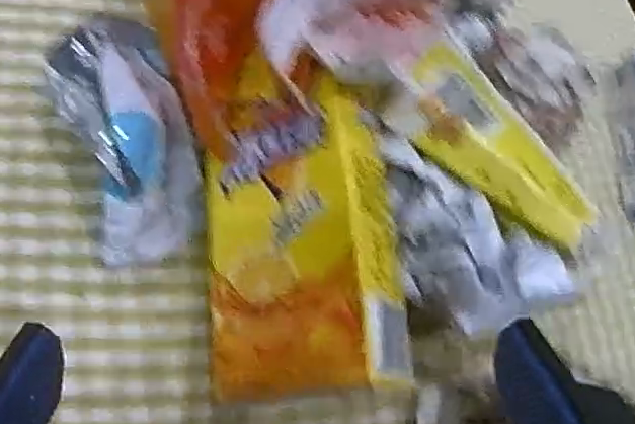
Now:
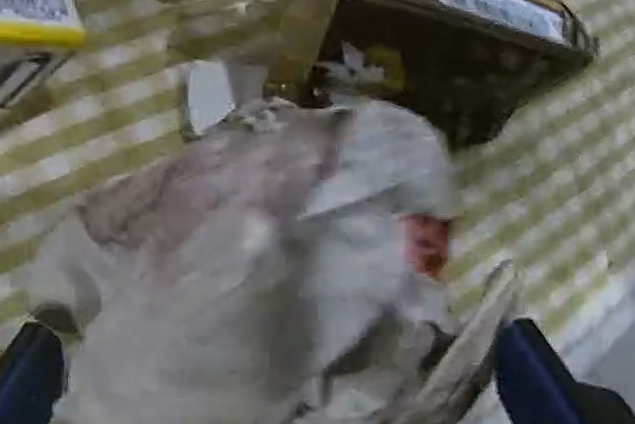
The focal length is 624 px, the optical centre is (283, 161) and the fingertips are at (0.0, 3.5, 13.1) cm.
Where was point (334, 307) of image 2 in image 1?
out of view
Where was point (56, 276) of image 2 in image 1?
out of view
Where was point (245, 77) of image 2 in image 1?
[448, 402]
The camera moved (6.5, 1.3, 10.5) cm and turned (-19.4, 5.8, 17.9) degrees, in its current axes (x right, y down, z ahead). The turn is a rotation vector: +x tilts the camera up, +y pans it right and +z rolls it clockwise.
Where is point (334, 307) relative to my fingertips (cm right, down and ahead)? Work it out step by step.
Match in image 1: out of view, so can't triangulate
Estimated depth ≈ 9.6 cm
Right of the camera = (x - centre x) × depth / focal length = (334 - 283) × 9.6 / 624 = 0.8 cm
Down from the camera = (y - centre y) × depth / focal length = (307 - 161) × 9.6 / 624 = 2.2 cm
From the fingertips = (right, down, depth) - fingertips = (0.8, 2.2, 9.6) - (0.0, 3.5, 13.1) = (0.8, -1.3, -3.5) cm
If I closed now, would that point be between the fingertips? no
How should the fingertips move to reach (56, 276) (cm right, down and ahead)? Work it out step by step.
Match in image 1: out of view, so can't triangulate
Estimated depth ≈ 11.3 cm
Right of the camera ≈ -4.4 cm
Down from the camera ≈ 2.2 cm
From the fingertips = (right, down, depth) - fingertips = (-4.4, 2.2, 11.3) - (0.0, 3.5, 13.1) = (-4.4, -1.3, -1.8) cm
If I closed now, would that point be between the fingertips? maybe
